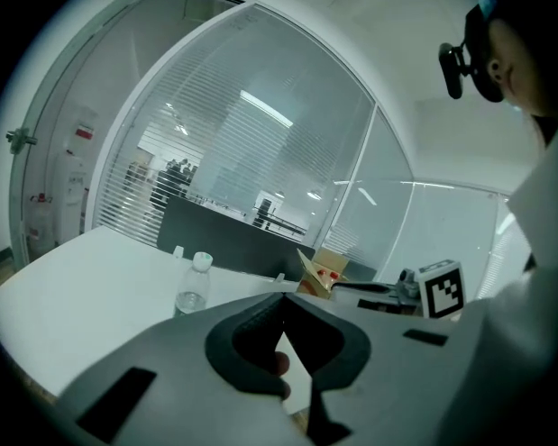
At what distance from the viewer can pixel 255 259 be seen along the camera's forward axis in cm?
66.3

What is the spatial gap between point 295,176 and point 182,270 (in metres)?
0.697

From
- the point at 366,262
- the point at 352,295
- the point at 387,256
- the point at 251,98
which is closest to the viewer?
the point at 352,295

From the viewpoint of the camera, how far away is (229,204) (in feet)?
2.071

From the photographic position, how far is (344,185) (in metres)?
0.852

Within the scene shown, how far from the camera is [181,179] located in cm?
51.5

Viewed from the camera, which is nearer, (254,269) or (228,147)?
(228,147)

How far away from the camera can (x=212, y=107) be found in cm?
47.3

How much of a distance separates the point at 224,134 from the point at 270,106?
282mm

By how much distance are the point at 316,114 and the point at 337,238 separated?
83.5cm

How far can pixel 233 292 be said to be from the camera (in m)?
0.487

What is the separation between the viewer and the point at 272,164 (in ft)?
2.167

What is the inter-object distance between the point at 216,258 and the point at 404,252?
195.9 cm

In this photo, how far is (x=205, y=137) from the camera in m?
0.509

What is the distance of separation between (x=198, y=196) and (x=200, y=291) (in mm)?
488

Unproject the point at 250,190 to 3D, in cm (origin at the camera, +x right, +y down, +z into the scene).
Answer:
(-14.3, -16.1, 65.4)

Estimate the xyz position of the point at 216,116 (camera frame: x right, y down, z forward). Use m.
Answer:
(-0.285, -0.486, 0.497)

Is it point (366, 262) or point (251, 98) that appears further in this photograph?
point (366, 262)

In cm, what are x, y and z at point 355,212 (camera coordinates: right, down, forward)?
(59.8, -8.5, 97.5)

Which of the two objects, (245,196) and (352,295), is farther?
(245,196)

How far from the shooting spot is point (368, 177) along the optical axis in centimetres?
95.4

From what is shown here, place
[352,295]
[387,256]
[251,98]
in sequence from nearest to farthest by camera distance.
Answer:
[352,295] < [251,98] < [387,256]

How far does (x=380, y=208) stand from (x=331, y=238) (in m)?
0.695
